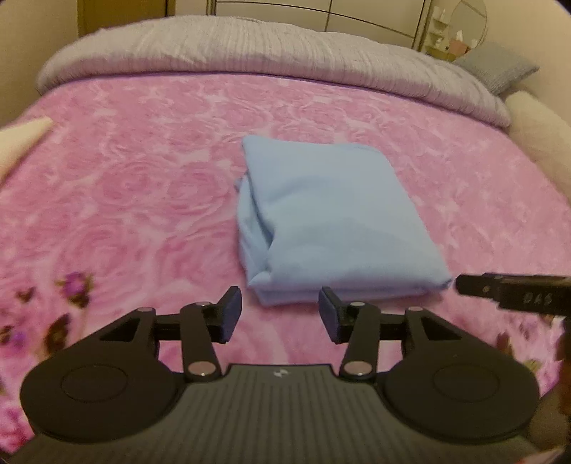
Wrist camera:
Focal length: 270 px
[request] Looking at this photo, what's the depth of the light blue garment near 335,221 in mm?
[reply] 255
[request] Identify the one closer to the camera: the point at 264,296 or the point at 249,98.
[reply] point at 264,296
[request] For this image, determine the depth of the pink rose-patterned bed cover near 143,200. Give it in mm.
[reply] 310
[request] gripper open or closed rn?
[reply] Open, fingers apart
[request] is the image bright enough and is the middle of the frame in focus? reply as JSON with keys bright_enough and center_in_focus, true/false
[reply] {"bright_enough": true, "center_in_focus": true}
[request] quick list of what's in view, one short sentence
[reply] A folded grey-blue cloth on a pink floral cover, with a black gripper in front and some pale fabric items around the edges.
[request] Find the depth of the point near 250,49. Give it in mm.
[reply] 673
